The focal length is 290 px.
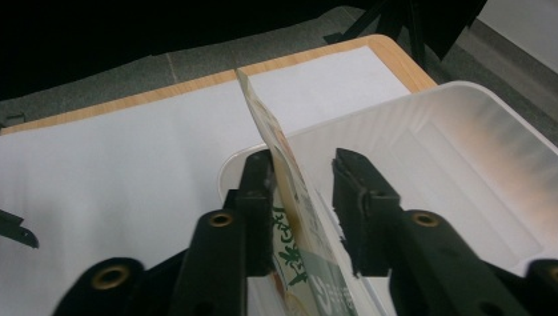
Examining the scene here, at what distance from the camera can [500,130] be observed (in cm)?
23.4

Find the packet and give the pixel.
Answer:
(268, 124)

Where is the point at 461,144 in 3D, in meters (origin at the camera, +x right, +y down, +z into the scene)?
(0.162, -0.012, 0.256)

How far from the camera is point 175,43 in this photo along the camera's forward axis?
117.7 cm

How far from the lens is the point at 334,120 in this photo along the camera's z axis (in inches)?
8.50

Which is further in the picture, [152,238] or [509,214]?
[152,238]

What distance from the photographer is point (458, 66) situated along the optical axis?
4.406 feet

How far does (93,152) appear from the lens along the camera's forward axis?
30.5 cm

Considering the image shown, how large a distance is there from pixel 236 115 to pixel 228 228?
0.280m

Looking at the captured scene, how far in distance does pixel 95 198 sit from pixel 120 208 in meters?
0.030

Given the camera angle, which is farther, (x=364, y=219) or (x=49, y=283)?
(x=49, y=283)

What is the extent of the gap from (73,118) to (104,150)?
78 millimetres

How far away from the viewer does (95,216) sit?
267 millimetres

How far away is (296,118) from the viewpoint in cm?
34.1

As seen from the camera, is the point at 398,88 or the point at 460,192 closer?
the point at 460,192

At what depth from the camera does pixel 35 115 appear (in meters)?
1.068

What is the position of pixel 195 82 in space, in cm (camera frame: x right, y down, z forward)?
(-11.1, -10.0, 38.1)

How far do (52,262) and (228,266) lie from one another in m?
0.272
